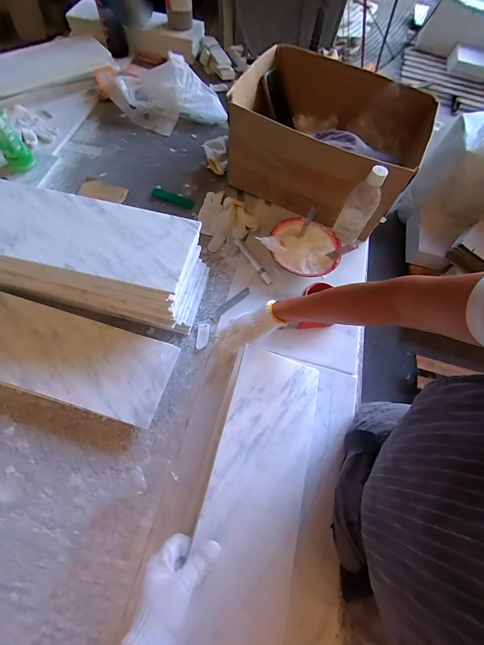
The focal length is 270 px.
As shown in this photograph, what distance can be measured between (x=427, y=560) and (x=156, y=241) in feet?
1.624

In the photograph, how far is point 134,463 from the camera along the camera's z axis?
1.600ft

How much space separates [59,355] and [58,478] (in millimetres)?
211

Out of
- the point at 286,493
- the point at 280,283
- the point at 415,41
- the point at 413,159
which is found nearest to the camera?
the point at 286,493

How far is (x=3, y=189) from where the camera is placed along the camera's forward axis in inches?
19.55

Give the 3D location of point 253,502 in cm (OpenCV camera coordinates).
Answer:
(1.7, 26.3, 40.0)

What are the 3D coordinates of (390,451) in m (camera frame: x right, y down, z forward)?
(0.149, 0.129, 0.274)

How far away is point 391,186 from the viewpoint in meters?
0.549

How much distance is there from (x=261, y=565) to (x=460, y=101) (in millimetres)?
2955

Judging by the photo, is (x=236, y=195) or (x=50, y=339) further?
(x=236, y=195)

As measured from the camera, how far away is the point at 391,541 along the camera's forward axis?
0.749ft

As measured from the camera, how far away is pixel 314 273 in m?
0.615

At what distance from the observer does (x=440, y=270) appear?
146.2cm

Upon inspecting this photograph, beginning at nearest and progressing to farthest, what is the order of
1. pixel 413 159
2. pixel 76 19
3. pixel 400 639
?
pixel 400 639
pixel 413 159
pixel 76 19

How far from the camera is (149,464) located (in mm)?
485

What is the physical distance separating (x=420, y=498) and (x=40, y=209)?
0.653 metres

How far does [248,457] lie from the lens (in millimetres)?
416

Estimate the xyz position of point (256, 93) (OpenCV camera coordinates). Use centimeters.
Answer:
(3.8, -58.7, 70.2)

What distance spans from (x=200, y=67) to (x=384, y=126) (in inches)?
30.46

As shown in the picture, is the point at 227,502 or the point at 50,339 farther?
the point at 50,339

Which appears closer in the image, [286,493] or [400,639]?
[400,639]

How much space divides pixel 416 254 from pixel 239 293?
126.4 centimetres

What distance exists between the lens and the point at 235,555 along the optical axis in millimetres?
366
